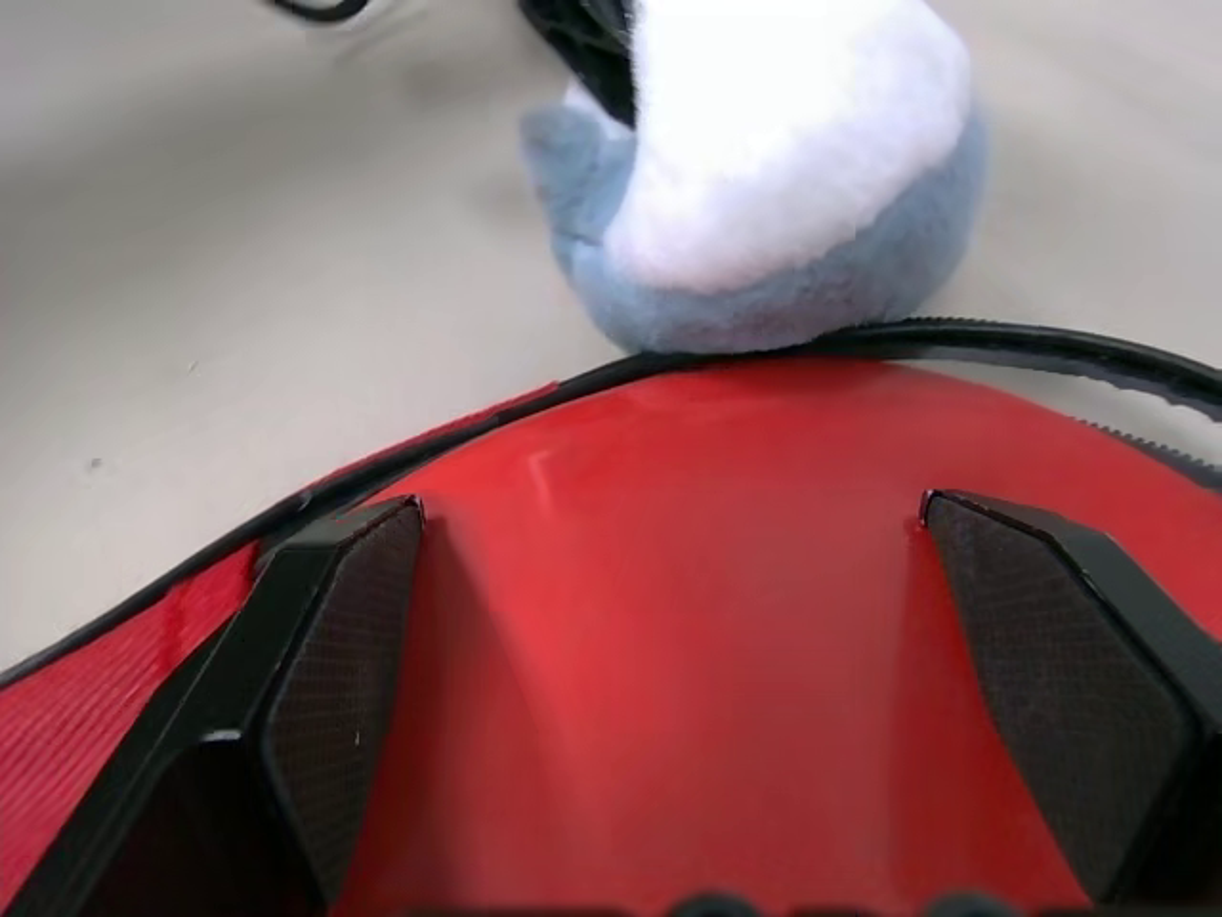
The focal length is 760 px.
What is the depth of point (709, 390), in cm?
11.2
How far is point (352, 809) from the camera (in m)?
0.07
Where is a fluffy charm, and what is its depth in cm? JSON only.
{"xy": [787, 199], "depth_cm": 10.1}
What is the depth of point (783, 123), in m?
0.10
